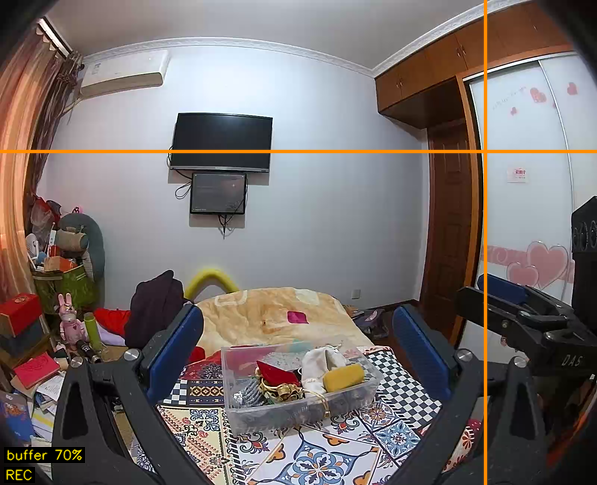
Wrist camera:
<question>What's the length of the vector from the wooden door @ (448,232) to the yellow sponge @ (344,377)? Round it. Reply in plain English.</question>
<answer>Roughly 220 cm.</answer>
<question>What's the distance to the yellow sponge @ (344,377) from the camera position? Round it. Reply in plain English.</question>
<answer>I'd say 31 cm.</answer>
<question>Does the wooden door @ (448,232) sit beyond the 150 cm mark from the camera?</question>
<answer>Yes.</answer>
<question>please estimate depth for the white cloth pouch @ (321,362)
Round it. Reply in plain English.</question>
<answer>That's 35 cm.</answer>
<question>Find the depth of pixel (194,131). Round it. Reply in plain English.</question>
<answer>139 cm, roughly.</answer>
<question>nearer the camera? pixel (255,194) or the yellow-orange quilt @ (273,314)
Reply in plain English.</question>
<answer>Pretty sure it's the yellow-orange quilt @ (273,314).</answer>
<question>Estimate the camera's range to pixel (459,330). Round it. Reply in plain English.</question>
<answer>The depth is 119 cm.</answer>
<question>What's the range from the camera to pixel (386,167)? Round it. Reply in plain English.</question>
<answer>The depth is 205 cm.</answer>
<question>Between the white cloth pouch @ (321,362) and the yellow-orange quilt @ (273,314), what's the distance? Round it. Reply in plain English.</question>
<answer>~59 cm</answer>
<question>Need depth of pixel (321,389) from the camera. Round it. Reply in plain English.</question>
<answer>About 30 cm.</answer>
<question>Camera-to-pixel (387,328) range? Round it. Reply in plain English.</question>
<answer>The depth is 173 cm.</answer>
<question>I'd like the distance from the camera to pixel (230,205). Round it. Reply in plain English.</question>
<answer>About 155 cm.</answer>
